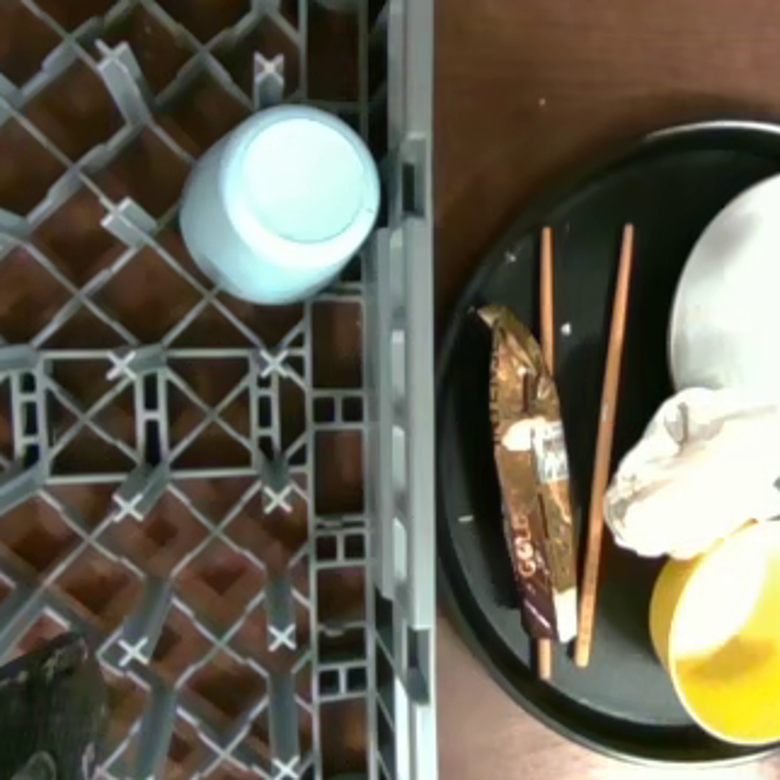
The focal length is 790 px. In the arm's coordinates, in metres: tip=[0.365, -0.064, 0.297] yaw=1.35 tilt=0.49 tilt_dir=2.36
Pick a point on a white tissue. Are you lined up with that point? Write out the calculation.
White tissue: at (694, 485)
Going straight down, the gripper lands at: (322, 436)
Error right in the image ~ 0.177 m
Error up in the image ~ -0.024 m
Image right, in the arm's axes = (cos(yaw), sin(yaw)) = (cos(1.35), sin(1.35)) = (0.219, 0.976)
Image up, in the arm's axes = (-sin(yaw), cos(yaw)) = (-0.976, 0.219)
Move = error right * image right + error up * image up = 0.177 * (0.219, 0.976) + (-0.024) * (-0.976, 0.219) = (0.062, 0.167) m
New position = tip + move = (0.365, -0.064) + (0.062, 0.167) = (0.427, 0.103) m
Length of the move = sqrt(0.062**2 + 0.167**2) = 0.178 m
Lined up (within 0.02 m)? 0.178 >= 0.02, so no
